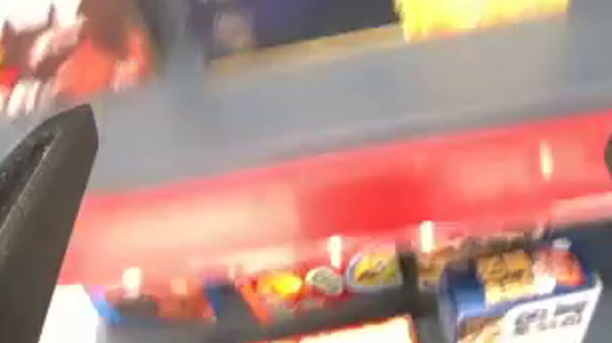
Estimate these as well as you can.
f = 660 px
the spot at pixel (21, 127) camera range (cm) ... 29.9
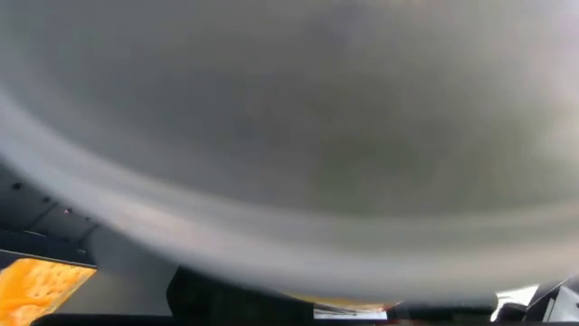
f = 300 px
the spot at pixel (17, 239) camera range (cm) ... 19.6
